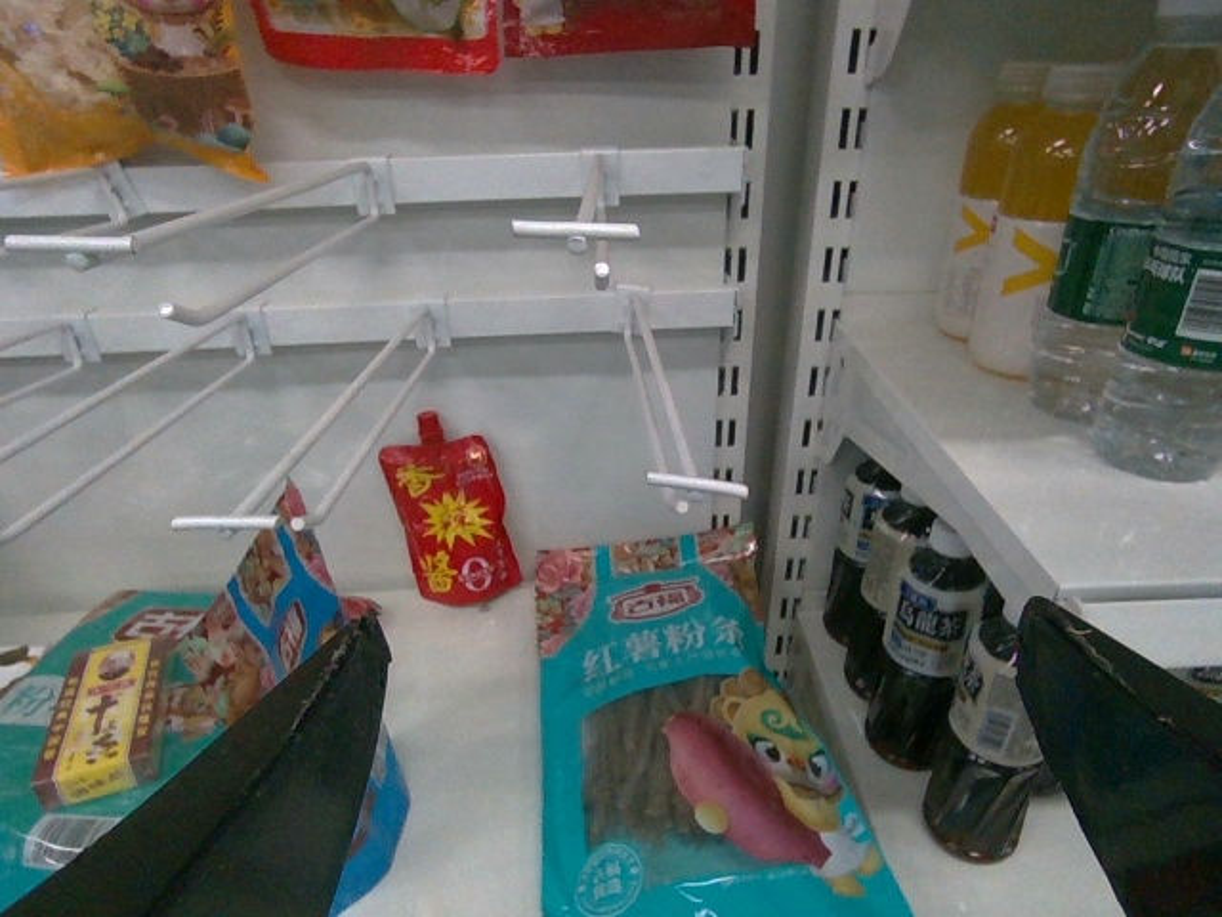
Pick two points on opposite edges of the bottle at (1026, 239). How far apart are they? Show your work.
Real span ≈ 18.2 cm
Endpoints: (987, 370), (1079, 65)
Span in pixels = √((1079 - 987)² + (370 - 65)²) = 319 px
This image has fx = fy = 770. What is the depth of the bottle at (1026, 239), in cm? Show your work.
Depth = focal length × real span / span in pixels = 770 × 18.2 / 319 = 43.9 cm
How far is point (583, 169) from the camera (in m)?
0.515
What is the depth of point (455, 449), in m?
0.635
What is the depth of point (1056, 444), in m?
0.424
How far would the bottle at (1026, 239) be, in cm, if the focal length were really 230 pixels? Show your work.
Depth = focal length × real span / span in pixels = 230 × 18.2 / 319 = 13.1 cm
